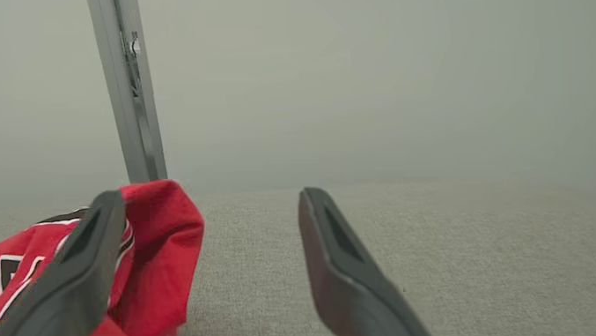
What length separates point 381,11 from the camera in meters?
0.640

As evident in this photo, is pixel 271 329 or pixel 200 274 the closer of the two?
pixel 271 329

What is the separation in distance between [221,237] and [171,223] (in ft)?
0.613

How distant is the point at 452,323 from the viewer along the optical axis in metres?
0.291

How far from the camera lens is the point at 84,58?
2.060 ft

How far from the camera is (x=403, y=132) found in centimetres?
72.3

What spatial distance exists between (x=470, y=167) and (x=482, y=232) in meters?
0.387

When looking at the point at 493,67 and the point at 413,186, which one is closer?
the point at 413,186

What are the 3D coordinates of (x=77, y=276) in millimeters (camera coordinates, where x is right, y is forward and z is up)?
(-39, 71, -20)

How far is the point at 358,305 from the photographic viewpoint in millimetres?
77

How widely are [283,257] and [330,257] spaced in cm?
26.6

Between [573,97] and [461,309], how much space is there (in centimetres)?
53.1

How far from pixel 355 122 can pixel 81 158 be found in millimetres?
465

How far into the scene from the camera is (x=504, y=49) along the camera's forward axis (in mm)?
673

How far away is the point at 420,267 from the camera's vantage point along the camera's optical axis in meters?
0.341

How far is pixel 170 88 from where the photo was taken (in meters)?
0.674

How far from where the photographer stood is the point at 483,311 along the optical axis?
0.302 m

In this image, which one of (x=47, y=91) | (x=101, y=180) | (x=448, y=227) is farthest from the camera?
(x=101, y=180)

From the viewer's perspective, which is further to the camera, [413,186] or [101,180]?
[101,180]

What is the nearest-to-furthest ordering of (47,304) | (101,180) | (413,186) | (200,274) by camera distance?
(47,304), (200,274), (413,186), (101,180)

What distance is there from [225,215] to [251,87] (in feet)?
1.039

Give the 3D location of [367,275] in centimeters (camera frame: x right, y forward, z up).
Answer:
(1.2, 8.2, -1.9)

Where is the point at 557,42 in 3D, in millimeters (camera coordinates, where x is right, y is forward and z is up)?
(350, 671, 172)
